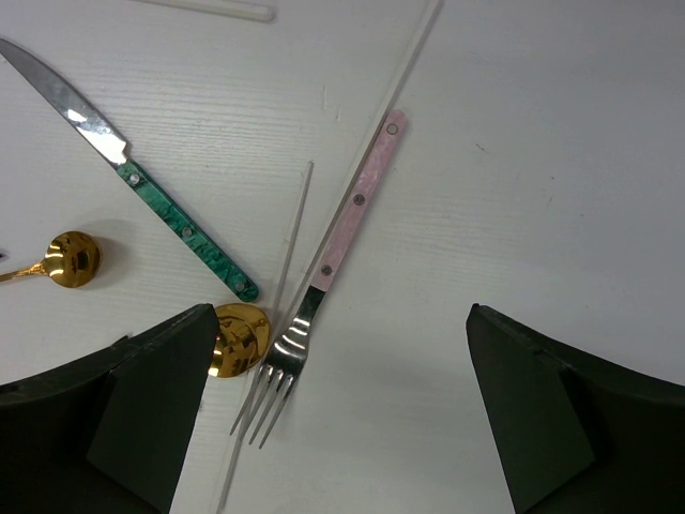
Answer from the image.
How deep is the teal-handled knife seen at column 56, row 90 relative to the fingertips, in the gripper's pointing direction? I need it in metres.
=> 0.167 metres
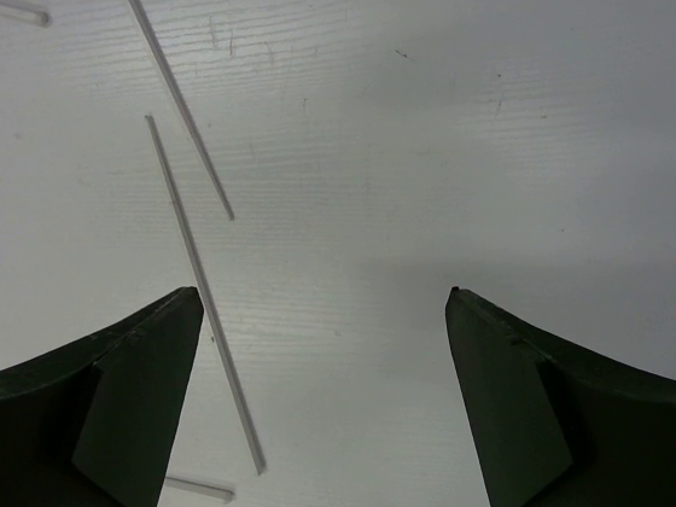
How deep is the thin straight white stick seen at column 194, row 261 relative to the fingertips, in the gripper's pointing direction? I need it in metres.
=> 0.089 metres
